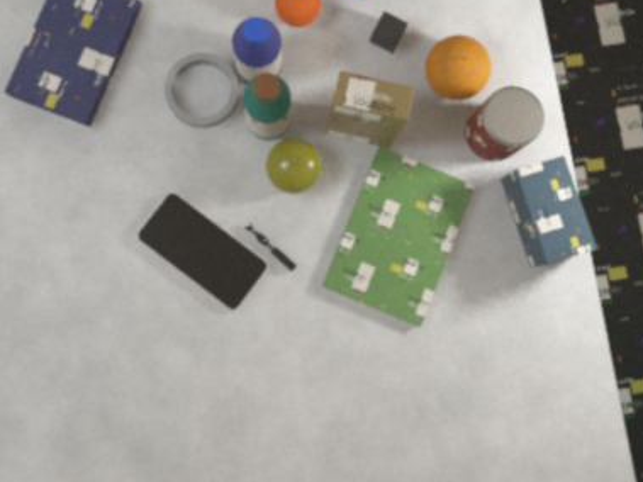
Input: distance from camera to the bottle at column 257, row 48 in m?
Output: ~1.032m.
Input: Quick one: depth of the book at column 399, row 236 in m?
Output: ~1.136m.
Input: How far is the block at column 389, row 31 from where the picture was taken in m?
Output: ~1.132m.
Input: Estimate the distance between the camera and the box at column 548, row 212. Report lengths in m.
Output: ~1.083m.
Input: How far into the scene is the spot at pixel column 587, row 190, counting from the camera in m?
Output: ~1.895m.
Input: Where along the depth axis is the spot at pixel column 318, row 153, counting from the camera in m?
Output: ~1.106m.
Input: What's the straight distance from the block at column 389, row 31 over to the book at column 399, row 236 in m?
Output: ~0.262m.
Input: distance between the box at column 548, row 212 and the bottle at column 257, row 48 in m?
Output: ~0.400m.
